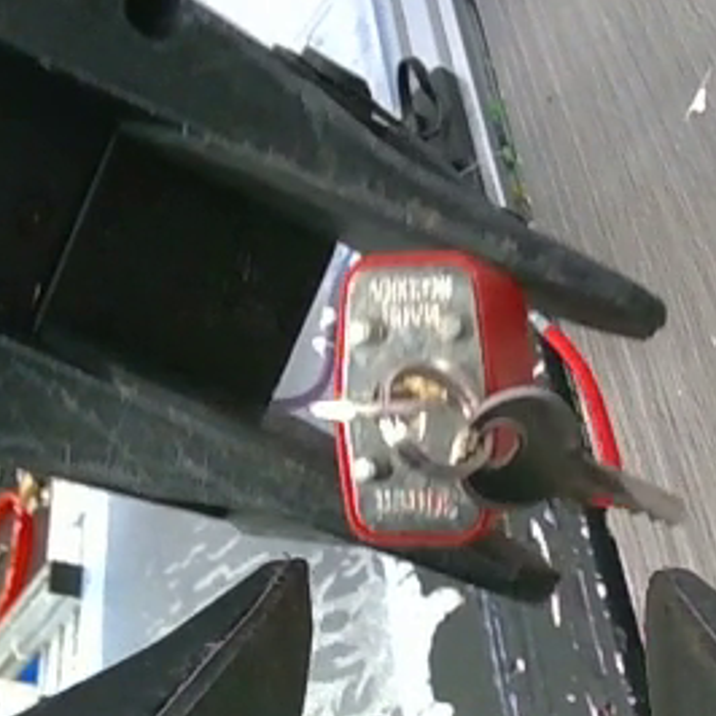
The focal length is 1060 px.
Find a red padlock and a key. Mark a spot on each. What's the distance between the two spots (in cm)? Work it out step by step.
Red padlock: at (437, 335), depth ≈ 12.0 cm
Key: at (550, 469), depth ≈ 12.0 cm
Offset across the image ≈ 2.0 cm
Depth offset = 12.0 - 12.0 = 0.0 cm
Distance = sqrt(offset across the image^2 + depth offset^2) = sqrt(2.0^2 + 0.0^2) = 2.0 cm
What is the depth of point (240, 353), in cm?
19.4
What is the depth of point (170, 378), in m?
0.168
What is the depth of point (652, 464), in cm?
40.4
